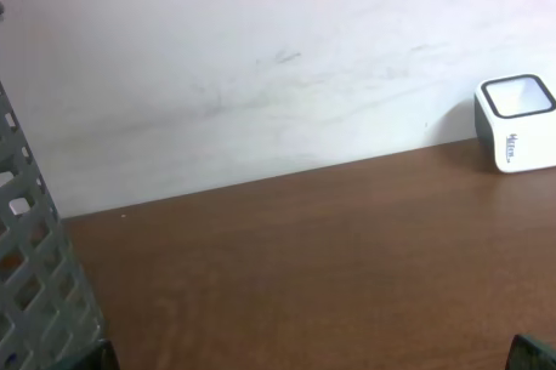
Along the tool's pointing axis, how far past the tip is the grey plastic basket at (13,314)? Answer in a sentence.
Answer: Projected onto the approach axis, the distance from the fingertips to the grey plastic basket comes to 11.1 cm.
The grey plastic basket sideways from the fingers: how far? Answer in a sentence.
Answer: The lateral offset of the grey plastic basket from the gripper fingertips is 17.8 cm to the left.
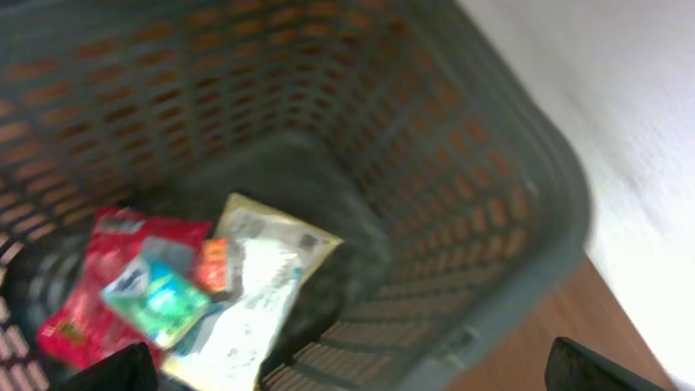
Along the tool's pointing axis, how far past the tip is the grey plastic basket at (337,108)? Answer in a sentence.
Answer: Projected onto the approach axis, the distance from the fingertips to the grey plastic basket comes to 37.7 cm.
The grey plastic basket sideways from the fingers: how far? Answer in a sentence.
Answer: The lateral offset of the grey plastic basket from the gripper fingertips is 1.9 cm to the left.
